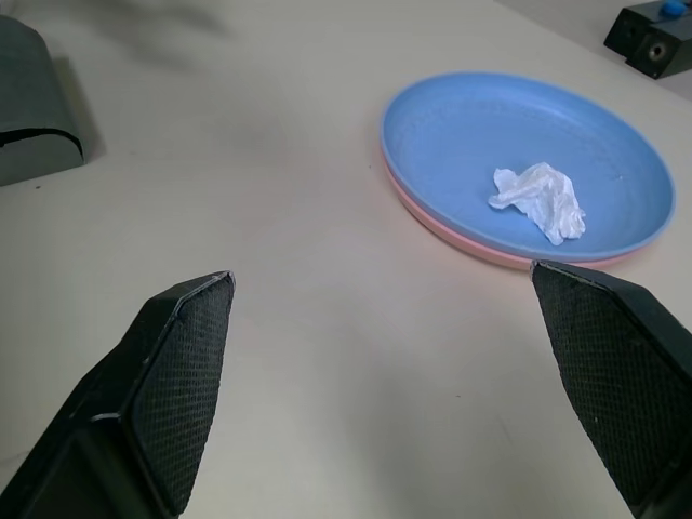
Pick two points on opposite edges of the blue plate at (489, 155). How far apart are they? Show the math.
Actual size ≈ 18.9 cm
Opposite edges: (383, 120), (670, 216)
Apparent size = √((670 − 383)² + (216 − 120)²) = 303 px
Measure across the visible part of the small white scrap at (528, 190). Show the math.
Actual size ≈ 6.6 cm
Opposite edges: (497, 171), (584, 225)
Apparent size = √((584 − 497)² + (225 − 171)²) = 102 px
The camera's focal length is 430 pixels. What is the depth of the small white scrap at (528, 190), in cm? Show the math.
Distance from the camera = focal length × actual size / apparent size = 430 × 6.6 / 102 = 27.8 cm
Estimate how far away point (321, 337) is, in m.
0.220
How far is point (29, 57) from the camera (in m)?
0.309
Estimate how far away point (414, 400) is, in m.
0.200
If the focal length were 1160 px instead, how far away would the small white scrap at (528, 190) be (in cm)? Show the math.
Distance from the camera = focal length × actual size / apparent size = 1160 × 6.6 / 102 = 75.1 cm
